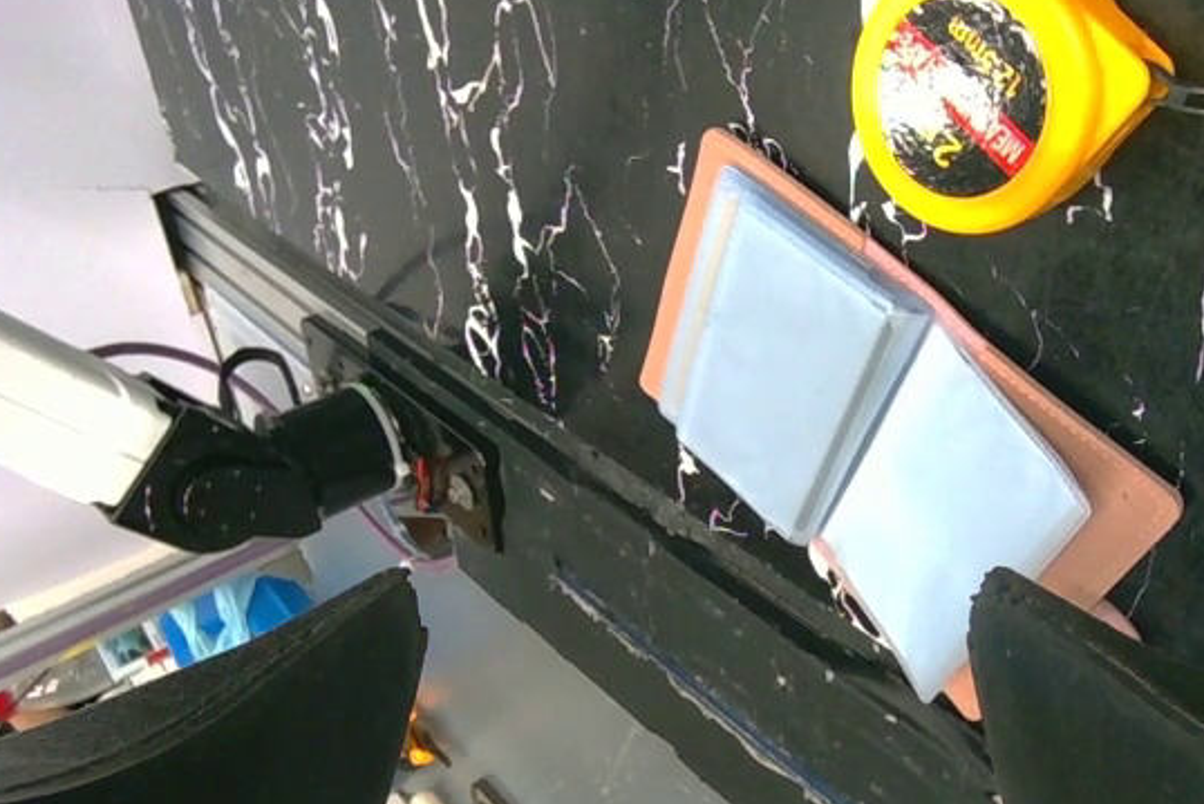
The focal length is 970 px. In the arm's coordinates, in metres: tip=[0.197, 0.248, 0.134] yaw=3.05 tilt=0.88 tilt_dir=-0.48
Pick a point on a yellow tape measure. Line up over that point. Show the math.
Yellow tape measure: at (1008, 88)
Spot straight below the gripper: (1091, 347)
Gap right in the image ≈ -0.018 m
Gap up in the image ≈ 0.057 m
Image right, in the arm's axes = (cos(yaw), sin(yaw)) = (cos(3.05), sin(3.05)) = (-0.996, 0.091)
Image up, in the arm's axes = (-sin(yaw), cos(yaw)) = (-0.091, -0.996)
Move = gap right × image right + gap up × image up = -0.018 × (-0.996, 0.091) + 0.057 × (-0.091, -0.996) = (0.013, -0.058) m
Target = tip + move = (0.197, 0.248) + (0.013, -0.058) = (0.210, 0.190) m
Distance to move = √(0.013² + (-0.058)²) = 0.059 m
Lined up before the move (within 0.02 m)? 0.059 ≥ 0.02, so no
